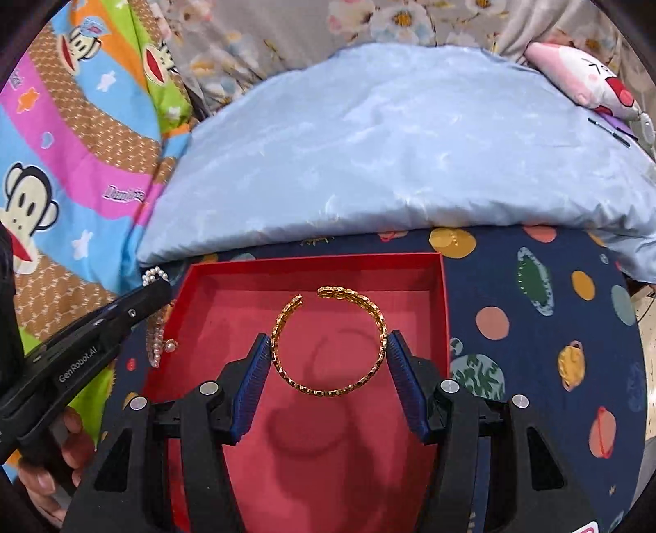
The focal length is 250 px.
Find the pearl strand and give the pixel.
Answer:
(156, 324)

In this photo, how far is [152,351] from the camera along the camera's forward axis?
0.14 metres

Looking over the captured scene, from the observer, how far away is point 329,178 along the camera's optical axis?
27.6 cm

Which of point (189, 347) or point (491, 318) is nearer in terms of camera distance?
point (491, 318)

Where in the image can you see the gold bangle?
[328, 340]

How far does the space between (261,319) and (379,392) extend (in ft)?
0.42

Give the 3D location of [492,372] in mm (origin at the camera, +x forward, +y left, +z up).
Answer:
(152, -122, -72)

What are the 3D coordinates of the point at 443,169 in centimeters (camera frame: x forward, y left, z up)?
(23.9, -12.3, 11.5)

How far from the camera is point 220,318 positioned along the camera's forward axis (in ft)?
0.82

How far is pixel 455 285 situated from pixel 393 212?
8.8 centimetres

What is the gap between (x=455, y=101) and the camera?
0.35 meters

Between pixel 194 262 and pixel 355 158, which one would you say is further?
pixel 194 262

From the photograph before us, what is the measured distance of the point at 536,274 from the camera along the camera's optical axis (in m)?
0.18

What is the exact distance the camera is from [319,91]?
522 millimetres

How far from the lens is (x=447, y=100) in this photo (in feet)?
1.16

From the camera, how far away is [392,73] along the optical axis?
1.636 ft

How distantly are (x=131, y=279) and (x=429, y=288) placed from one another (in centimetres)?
42.2

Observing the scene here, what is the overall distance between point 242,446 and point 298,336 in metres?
0.11

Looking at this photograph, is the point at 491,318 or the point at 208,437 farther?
the point at 491,318
